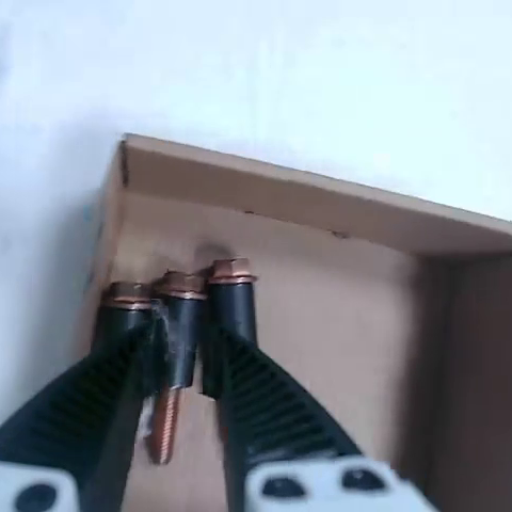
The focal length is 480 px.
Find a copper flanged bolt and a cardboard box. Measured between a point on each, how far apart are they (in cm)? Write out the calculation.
Copper flanged bolt: pixel (234, 271), depth ≈ 17.9 cm
Cardboard box: pixel (393, 296), depth ≈ 20.2 cm
Gap in the image plane ≈ 6.9 cm
Depth gap = 20.2 - 17.9 = 2.3 cm
Straight-line distance = sqrt(gap in the image plane^2 + depth gap^2) = sqrt(6.9^2 + 2.3^2) = 7.3 cm
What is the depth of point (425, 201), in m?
0.156
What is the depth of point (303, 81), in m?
0.207
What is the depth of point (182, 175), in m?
0.163
